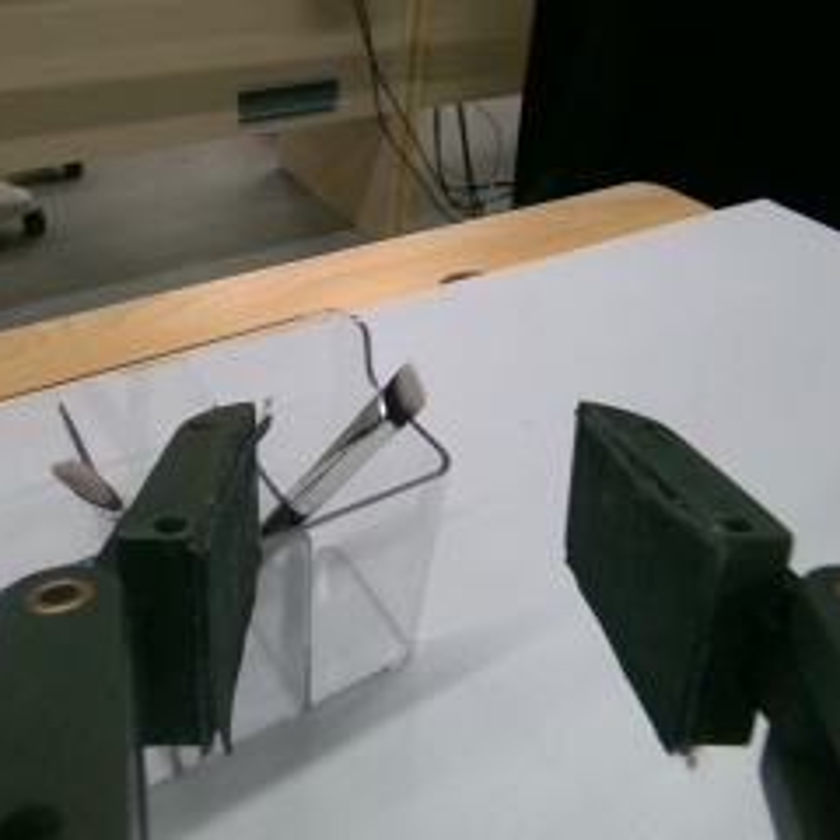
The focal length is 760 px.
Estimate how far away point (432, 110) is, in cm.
170.5
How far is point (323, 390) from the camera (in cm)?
22.7
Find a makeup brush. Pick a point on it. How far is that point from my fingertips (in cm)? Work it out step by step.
Where the fingertips would meet: at (402, 469), depth ≈ 11.4 cm
Makeup brush: at (292, 512), depth ≈ 18.6 cm
Ahead = object depth - fingertip depth = 18.6 - 11.4 = 7.2 cm
Right of the fingertips ≈ -2.1 cm
Down from the fingertips ≈ 1.5 cm
Total distance = √(ahead² + right² + down²) = √(7.2² + (-2.1)² + 1.5²) = 7.6 cm
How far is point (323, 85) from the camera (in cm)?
148.4
